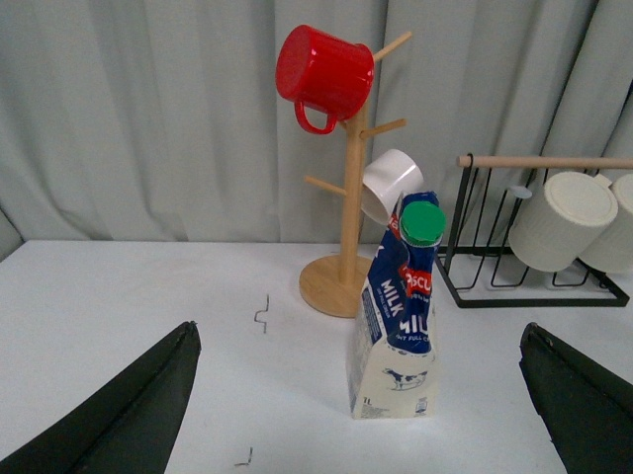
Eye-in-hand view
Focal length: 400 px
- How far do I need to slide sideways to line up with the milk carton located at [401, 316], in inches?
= right 2.2
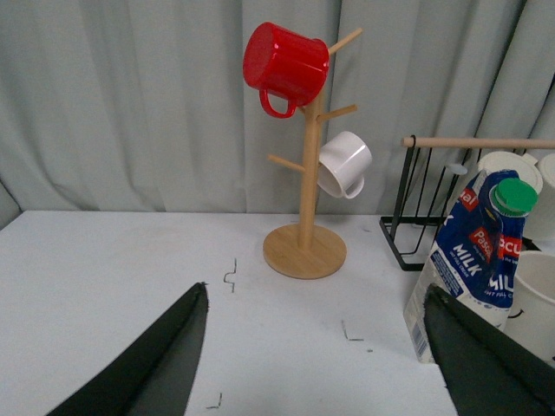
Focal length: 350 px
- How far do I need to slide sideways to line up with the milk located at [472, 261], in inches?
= right 7.0
